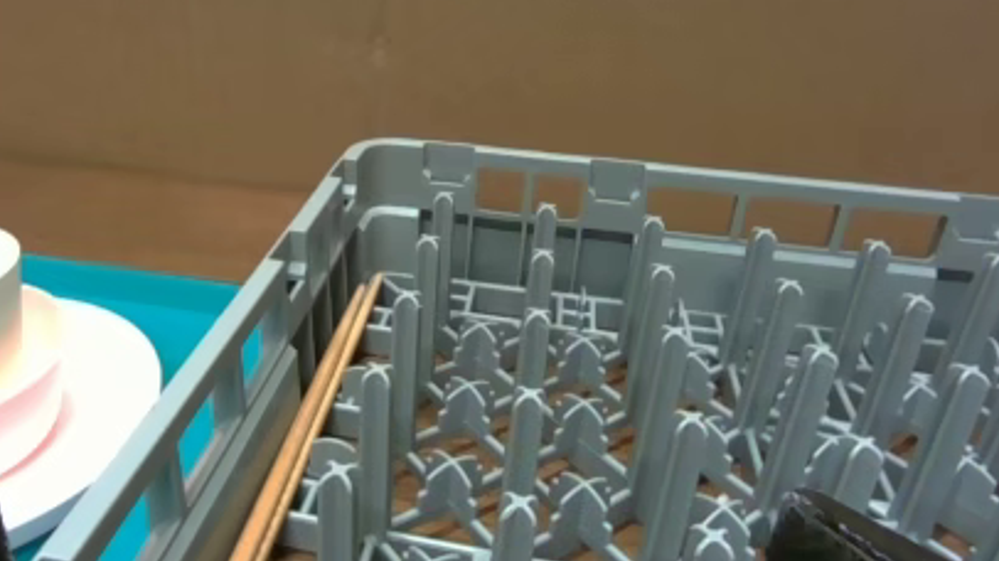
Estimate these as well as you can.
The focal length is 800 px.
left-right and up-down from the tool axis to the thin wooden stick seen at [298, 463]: 1 in to the left and 6 in down.
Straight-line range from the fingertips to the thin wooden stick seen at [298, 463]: 9 in.
